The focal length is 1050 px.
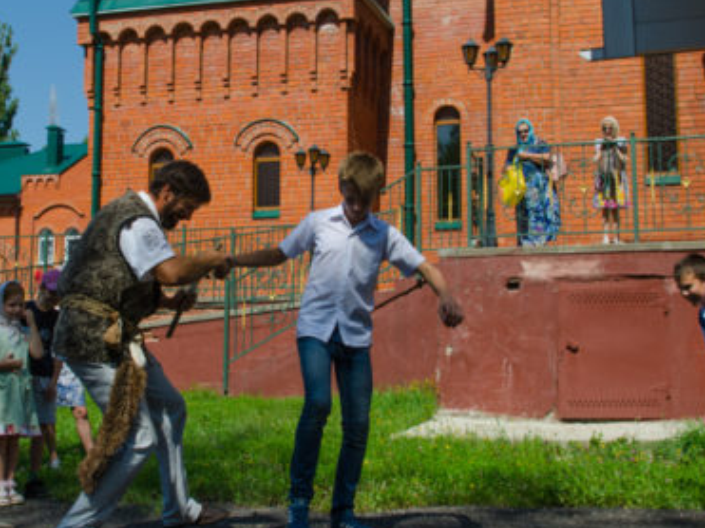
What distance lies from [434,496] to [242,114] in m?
18.0

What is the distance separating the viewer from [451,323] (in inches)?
225

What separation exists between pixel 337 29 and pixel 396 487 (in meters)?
17.5

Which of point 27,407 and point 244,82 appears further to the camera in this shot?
point 244,82

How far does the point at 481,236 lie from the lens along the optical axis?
1271cm

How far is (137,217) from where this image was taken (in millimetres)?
5248

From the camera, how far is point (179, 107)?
24.3m

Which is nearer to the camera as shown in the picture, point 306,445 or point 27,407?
point 306,445

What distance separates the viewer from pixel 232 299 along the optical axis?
16462mm

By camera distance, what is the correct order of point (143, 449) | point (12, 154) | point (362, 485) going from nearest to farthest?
point (143, 449) < point (362, 485) < point (12, 154)

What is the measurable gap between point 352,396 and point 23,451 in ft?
21.0

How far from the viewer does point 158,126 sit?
24367mm

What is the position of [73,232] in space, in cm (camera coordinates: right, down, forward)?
(-768, -86, 2831)

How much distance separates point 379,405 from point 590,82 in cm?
1139

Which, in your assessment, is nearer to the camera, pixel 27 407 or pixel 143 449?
pixel 143 449

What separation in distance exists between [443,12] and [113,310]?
68.7ft

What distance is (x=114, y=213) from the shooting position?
5287mm

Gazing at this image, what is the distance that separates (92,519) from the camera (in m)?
5.13

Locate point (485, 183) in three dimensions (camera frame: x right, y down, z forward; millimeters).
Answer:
(1611, -990, 12892)

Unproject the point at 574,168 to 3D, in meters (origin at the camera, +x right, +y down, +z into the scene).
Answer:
(2.89, -1.26, 13.88)

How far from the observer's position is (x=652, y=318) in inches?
445

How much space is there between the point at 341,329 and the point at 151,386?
1.08 metres

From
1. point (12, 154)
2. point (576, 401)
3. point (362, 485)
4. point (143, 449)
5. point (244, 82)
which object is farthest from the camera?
point (12, 154)
